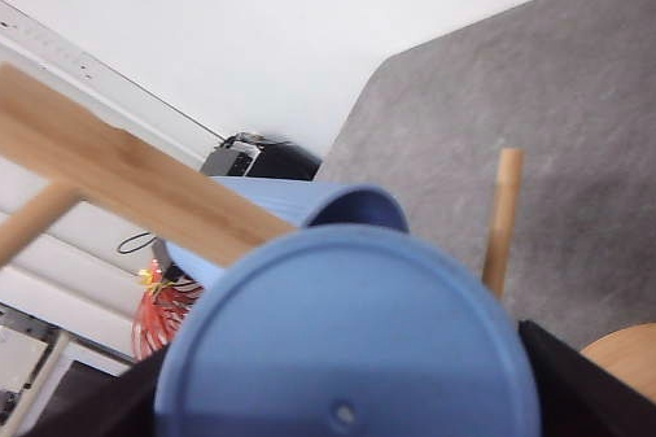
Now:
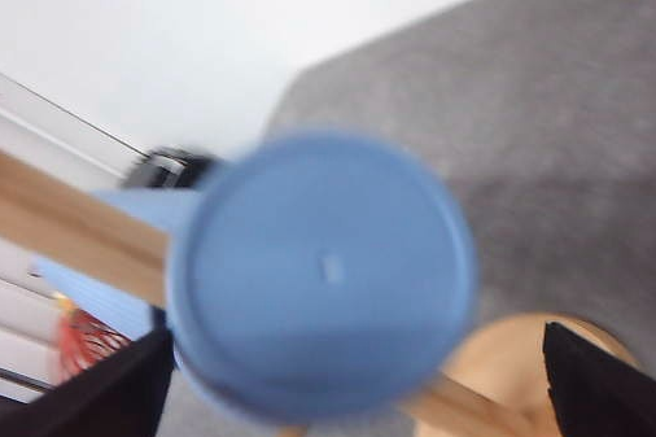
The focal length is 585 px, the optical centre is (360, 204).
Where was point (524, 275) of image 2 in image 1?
[645, 283]
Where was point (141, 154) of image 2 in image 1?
[224, 140]
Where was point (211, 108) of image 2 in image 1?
[293, 95]
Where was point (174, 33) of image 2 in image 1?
[261, 21]
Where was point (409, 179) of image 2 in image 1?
moved
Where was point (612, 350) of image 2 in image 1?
out of view
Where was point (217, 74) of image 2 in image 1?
[300, 62]
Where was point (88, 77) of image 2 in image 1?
[176, 63]
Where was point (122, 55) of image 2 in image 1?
[209, 42]
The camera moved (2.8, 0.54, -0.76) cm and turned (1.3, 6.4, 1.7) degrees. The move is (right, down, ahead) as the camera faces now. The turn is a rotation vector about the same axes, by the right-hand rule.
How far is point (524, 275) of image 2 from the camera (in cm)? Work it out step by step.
Match in image 1: (645, 283)
Lens distortion: small
With the camera's turn undone = (645, 283) rotated by (-1.3, -6.4, -1.7) degrees = (571, 285)
Parallax in x = 571 - 524 = 47 px
Pixels from centre = 571 - 360 = 211 px
Depth = (focal length * move right - pixels from centre * move ahead) / parallax = (585 * 2.8 - 211 * (-0.76)) / 47 = (1638 - (-160.36)) / 47 = 1798.36 / 47 = 38.3 cm
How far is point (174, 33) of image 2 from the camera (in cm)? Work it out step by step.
Match in image 1: (261, 21)
Lens distortion: small
With the camera's turn undone = (261, 21) rotated by (-1.3, -6.4, -1.7) degrees = (188, 35)
Parallax in x = 188 - 174 = 14 px
Pixels from centre = 188 - 360 = -172 px
Depth = (focal length * move right - pixels from centre * move ahead) / parallax = (585 * 2.8 - (-172) * (-0.76)) / 14 = (1638 - 130.72) / 14 = 1507.28 / 14 = 107.7 cm
